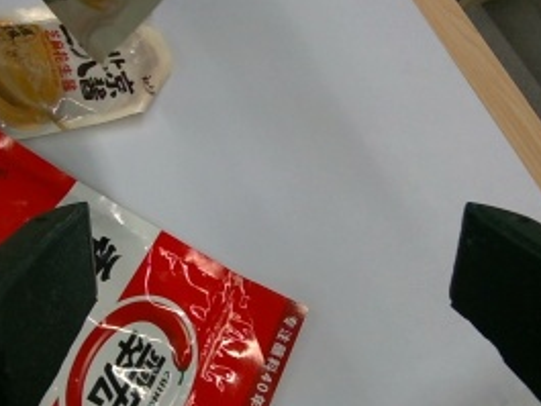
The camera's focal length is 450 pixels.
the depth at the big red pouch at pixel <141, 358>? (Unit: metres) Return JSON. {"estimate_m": 0.238}
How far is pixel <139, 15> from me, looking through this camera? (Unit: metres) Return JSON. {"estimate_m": 0.179}
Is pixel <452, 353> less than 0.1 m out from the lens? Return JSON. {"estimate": false}
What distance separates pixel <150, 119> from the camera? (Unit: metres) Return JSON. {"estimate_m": 0.290}
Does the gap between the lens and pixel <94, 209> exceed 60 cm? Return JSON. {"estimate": false}
